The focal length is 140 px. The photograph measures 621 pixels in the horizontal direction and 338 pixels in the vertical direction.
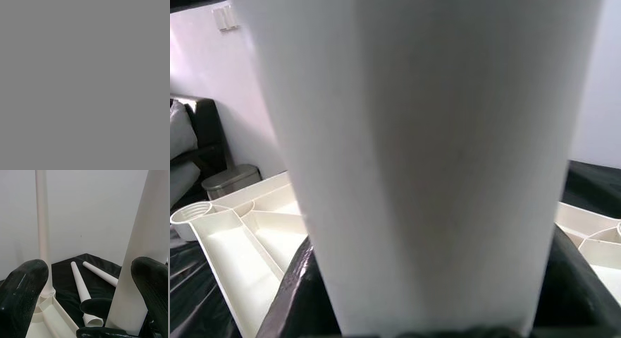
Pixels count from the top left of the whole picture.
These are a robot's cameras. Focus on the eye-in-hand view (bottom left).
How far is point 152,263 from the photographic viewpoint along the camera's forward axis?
0.09 meters

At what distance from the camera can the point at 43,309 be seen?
1.277ft

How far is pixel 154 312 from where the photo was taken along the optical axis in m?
0.08

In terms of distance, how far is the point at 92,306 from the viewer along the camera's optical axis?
18.3cm

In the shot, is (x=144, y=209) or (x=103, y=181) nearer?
(x=144, y=209)

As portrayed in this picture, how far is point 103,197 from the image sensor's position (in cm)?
81.9

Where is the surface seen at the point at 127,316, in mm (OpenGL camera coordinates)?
(43, -61, -140)

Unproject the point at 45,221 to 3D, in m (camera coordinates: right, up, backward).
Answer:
(-0.099, 0.082, -0.354)

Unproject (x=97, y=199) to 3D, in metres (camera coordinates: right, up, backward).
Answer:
(0.076, 0.306, -0.798)

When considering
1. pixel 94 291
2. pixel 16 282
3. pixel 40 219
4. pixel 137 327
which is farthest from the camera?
pixel 94 291

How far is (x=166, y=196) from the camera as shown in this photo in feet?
0.33

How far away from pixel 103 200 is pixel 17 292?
33.26 inches

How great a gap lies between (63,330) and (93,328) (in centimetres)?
22.6

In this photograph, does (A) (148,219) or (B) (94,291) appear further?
(B) (94,291)

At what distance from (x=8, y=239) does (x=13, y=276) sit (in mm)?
558

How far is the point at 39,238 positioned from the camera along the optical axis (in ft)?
1.19

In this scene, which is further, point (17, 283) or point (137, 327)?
point (137, 327)

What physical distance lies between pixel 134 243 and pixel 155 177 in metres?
0.05

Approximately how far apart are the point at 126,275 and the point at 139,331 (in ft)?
0.22

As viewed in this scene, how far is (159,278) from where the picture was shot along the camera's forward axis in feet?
0.24

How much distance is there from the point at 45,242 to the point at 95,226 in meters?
0.53

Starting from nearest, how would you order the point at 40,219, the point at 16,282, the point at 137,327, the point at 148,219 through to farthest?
the point at 16,282, the point at 148,219, the point at 137,327, the point at 40,219

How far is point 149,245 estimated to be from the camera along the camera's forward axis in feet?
0.36
